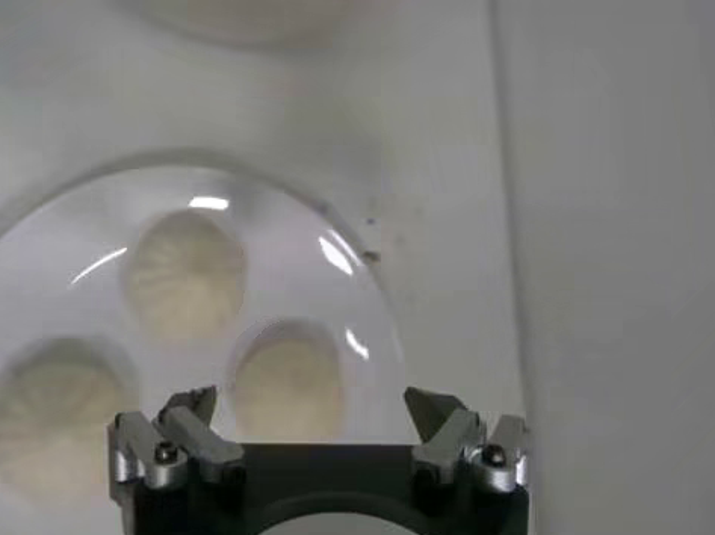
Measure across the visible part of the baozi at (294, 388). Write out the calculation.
Actual span: about 8.4 cm
Endpoints: (233, 388), (342, 388)
Span in the image = 342 - 233 = 109 px
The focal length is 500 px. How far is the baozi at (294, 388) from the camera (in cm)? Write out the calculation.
Distance from the camera = focal length * actual span / span in the image = 500 * 8.4 / 109 = 38.5 cm
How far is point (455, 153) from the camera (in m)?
0.456
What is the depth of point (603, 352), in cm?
42.1
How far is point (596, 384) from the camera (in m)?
0.428
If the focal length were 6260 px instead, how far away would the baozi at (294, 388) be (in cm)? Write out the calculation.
Distance from the camera = focal length * actual span / span in the image = 6260 * 8.4 / 109 = 482.4 cm
